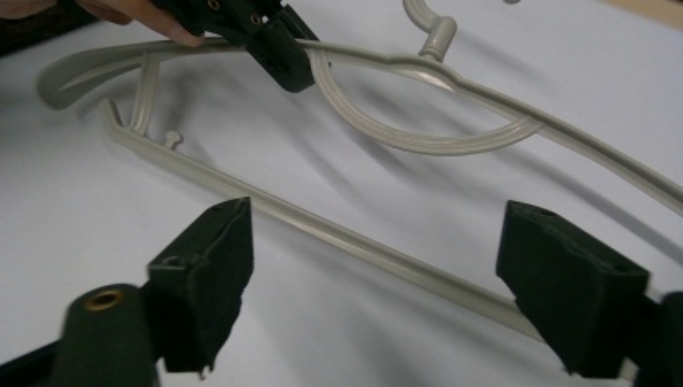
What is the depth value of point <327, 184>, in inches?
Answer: Looks like 8.0 in.
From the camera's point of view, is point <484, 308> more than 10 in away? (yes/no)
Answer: no
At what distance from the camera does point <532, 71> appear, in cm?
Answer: That's 25.4 cm.
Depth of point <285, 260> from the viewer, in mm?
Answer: Approximately 177 mm.
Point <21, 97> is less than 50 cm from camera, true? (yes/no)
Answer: yes
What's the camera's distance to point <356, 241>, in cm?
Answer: That's 18.2 cm.
